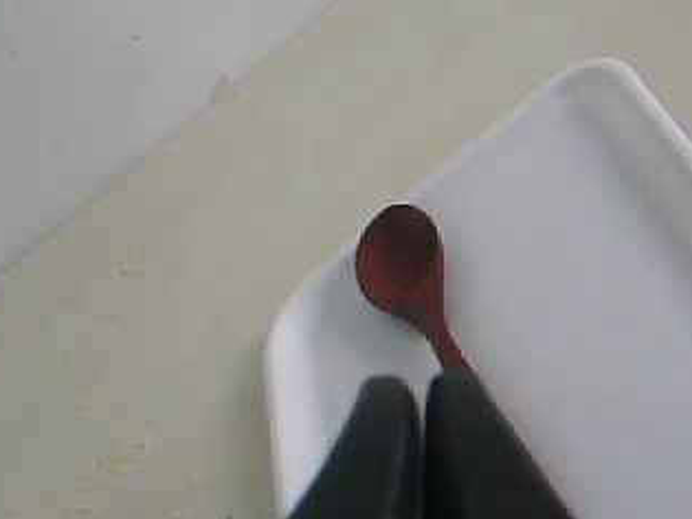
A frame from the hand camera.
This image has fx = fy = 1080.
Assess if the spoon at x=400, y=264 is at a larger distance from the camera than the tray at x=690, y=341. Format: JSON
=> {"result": true}
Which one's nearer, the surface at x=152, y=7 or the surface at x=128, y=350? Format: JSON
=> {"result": "surface at x=128, y=350"}
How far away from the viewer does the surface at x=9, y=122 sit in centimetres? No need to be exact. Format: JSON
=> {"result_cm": 71}
